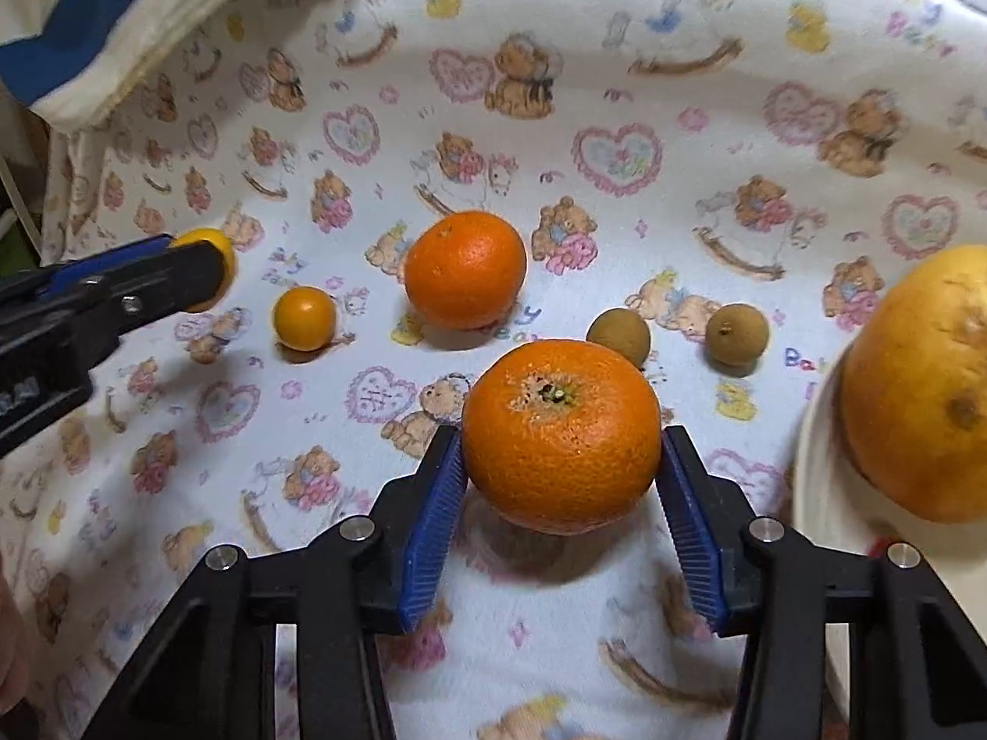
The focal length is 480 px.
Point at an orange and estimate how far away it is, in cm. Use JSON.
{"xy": [563, 421], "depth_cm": 10.0}
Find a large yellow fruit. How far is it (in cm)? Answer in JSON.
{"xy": [962, 379], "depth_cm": 8.7}
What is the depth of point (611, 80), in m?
0.161
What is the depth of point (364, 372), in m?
0.178
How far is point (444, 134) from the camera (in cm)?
19.8
